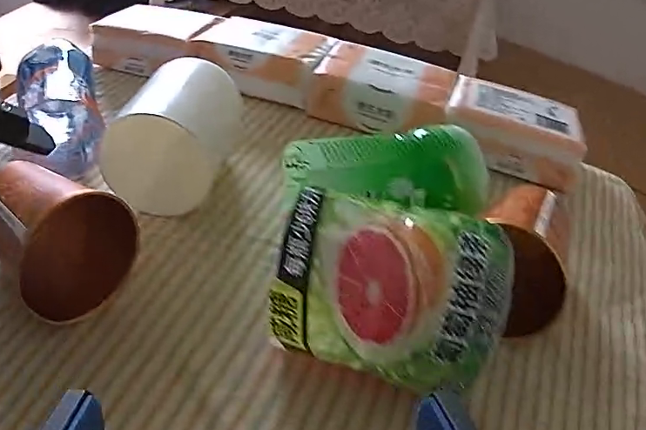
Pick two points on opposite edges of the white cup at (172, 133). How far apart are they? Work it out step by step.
Real size ≈ 7.0 cm
Opposite edges: (132, 98), (219, 175)
Size in pixels = sqrt((219 - 132)^2 + (175 - 98)^2) = 116 px
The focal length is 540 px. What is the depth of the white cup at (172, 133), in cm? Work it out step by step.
Distance from the camera = focal length * real size / size in pixels = 540 * 7.0 / 116 = 32.6 cm
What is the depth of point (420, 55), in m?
1.038
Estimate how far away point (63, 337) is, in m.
0.267
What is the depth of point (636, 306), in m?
0.296
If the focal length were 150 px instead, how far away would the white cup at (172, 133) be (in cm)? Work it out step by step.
Distance from the camera = focal length * real size / size in pixels = 150 * 7.0 / 116 = 9.1 cm
